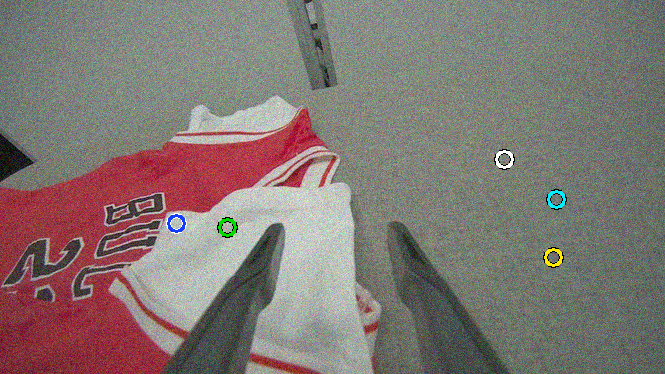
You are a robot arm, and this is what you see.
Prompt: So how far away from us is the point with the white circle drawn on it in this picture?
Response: Approximately 17.3 cm.

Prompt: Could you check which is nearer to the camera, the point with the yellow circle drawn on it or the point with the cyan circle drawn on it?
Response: The point with the yellow circle drawn on it.

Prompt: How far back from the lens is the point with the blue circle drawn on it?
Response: Approximately 17.9 cm.

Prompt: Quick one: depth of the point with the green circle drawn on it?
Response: Approximately 16.5 cm.

